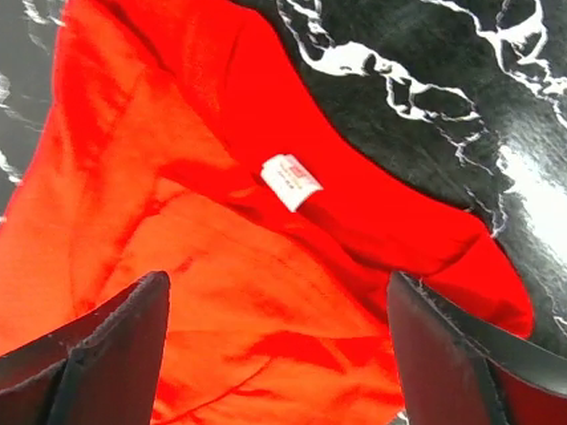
Direction check: does moving the red cloth located at [178, 92] to the label located at [287, 178] mean going left or right in the image? right
Tell me whether the label located at [287, 178] needs to go down or up in the image to reach the red cloth located at [178, 92]. up
Moving the gripper 19 cm ahead, are its fingertips carried past the red cloth located at [178, 92]? Return a boolean. true
